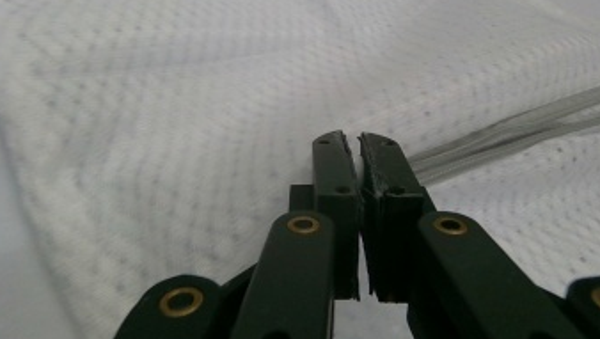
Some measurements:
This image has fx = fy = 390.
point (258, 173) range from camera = 134mm
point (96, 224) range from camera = 104mm
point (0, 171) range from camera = 121mm
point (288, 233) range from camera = 72mm
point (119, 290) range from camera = 99mm
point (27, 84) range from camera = 136mm
